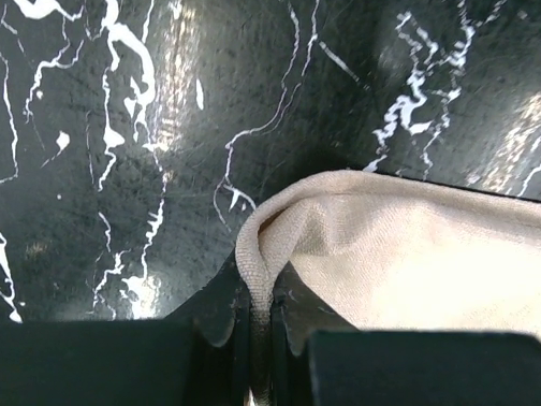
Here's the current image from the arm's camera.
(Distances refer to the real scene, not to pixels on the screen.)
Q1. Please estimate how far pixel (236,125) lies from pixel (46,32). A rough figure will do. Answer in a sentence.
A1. Measured point to point, pixel (236,125) and pixel (46,32) are 73 millimetres apart.

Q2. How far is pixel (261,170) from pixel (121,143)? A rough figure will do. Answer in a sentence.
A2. A string stretched from pixel (261,170) to pixel (121,143) would measure 55 millimetres.

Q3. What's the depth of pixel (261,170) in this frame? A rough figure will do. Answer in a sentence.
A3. Pixel (261,170) is at a depth of 159 millimetres.

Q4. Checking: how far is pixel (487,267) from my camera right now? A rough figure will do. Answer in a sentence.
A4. From where the picture was taken, pixel (487,267) is about 161 millimetres away.

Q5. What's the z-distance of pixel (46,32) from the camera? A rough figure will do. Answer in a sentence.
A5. In camera coordinates, pixel (46,32) has a depth of 145 millimetres.

